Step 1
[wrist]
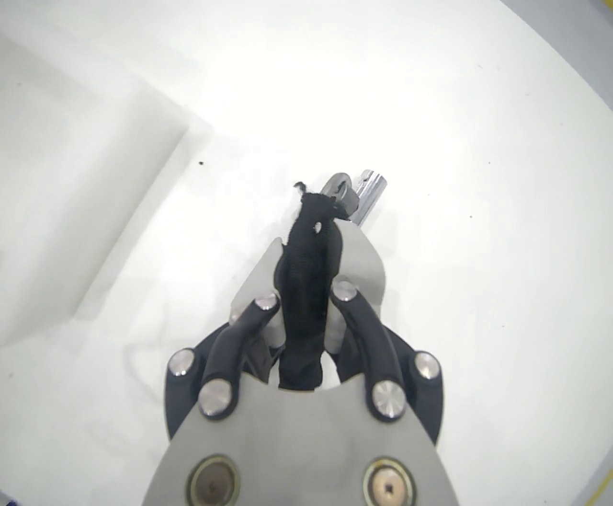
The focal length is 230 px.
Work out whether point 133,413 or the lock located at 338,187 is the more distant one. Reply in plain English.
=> The more distant is point 133,413.
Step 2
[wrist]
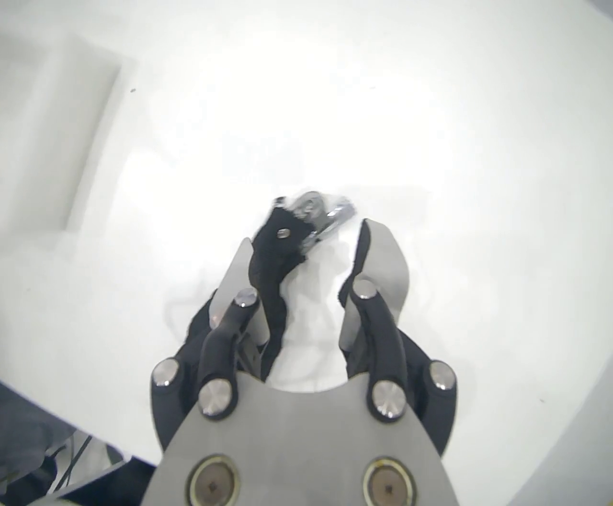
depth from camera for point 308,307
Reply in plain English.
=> Its depth is about 19.8 centimetres.
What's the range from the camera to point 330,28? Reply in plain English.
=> Depth: 17.0 centimetres.
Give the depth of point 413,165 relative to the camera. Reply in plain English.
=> The camera is 18.0 centimetres from point 413,165.
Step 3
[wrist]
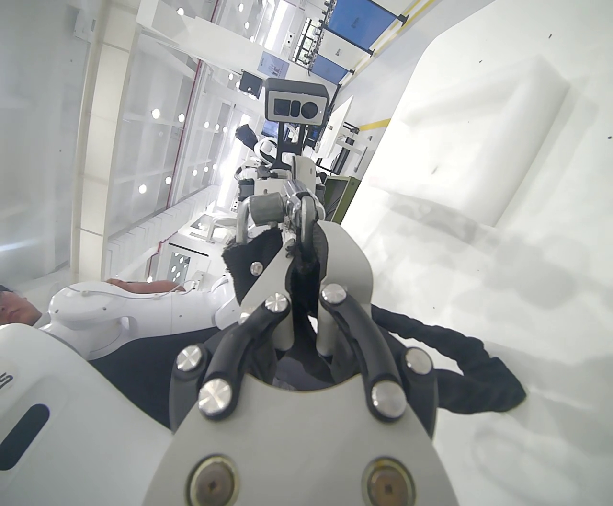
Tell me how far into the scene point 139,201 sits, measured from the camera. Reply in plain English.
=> Looks like 442.9 centimetres.
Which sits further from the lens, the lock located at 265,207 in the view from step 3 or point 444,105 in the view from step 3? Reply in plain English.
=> I'd go with point 444,105 in the view from step 3.
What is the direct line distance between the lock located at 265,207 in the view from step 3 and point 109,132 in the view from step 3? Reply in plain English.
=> roughly 425.2 centimetres
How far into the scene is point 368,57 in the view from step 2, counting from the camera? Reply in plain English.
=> Point 368,57 in the view from step 2 sits about 17.2 centimetres away.
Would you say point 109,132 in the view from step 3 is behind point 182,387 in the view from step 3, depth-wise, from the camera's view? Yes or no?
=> yes
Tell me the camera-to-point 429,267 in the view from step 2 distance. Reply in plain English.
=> It's roughly 18.9 centimetres from the lens.
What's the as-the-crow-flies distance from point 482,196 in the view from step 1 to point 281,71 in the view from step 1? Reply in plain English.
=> Just about 16.8 centimetres.
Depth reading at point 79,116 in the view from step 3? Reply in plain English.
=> Depth: 295.4 centimetres.
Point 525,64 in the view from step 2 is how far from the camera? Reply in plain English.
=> About 16.6 centimetres.
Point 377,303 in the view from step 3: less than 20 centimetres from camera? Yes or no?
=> no
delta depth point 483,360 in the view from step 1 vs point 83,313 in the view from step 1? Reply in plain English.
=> Looks like 2.5 centimetres.
